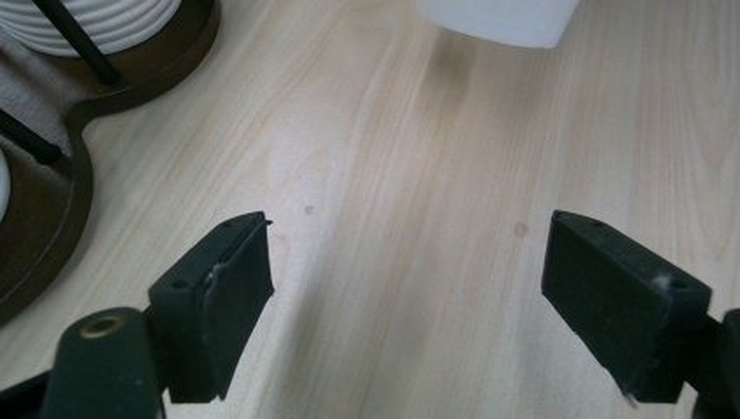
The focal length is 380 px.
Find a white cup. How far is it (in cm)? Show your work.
Pixel: (515, 21)
Opposite edges: (440, 24), (566, 24)
Size in the image = 566 - 440 = 126 px
True size ~ 4.1 cm
Distance from the camera = focal length * true size / size in the image = 380 * 4.1 / 126 = 12.4 cm
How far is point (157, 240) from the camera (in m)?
0.138
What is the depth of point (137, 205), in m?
0.142
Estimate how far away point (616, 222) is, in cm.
15.5
